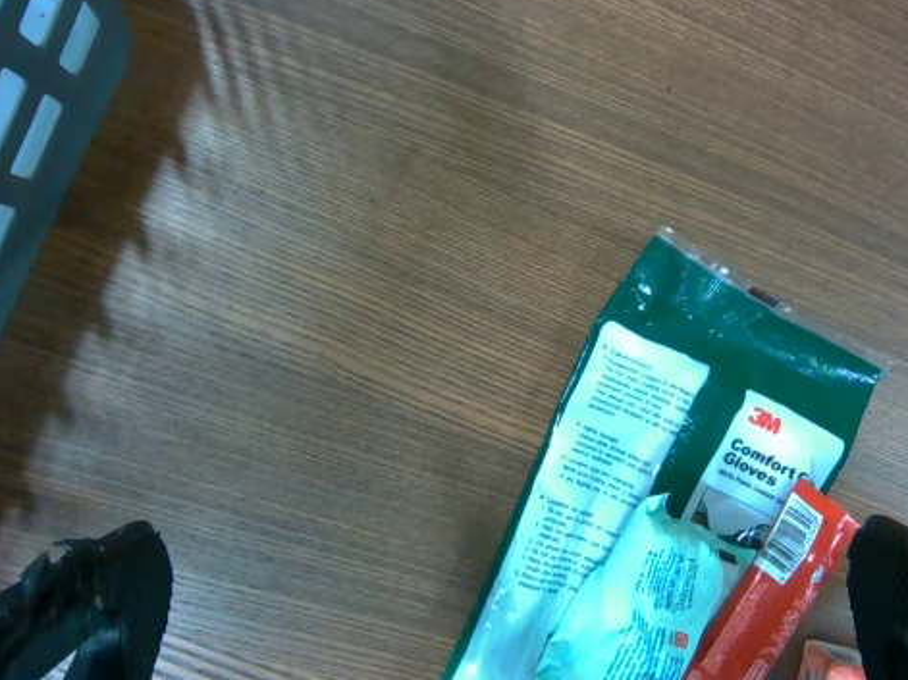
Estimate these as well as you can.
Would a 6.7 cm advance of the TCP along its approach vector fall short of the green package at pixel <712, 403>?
Yes
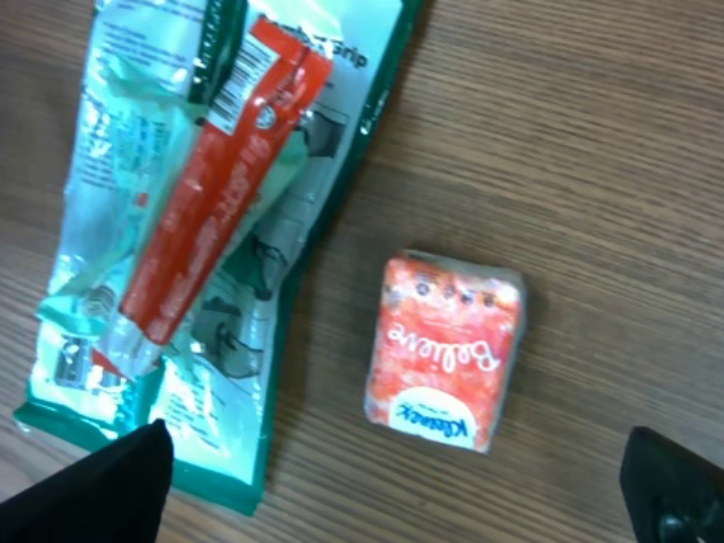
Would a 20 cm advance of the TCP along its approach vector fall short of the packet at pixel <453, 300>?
No
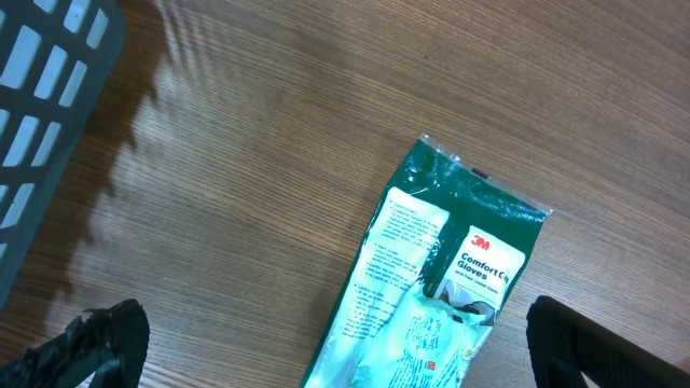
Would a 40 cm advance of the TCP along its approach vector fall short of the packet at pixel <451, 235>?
No
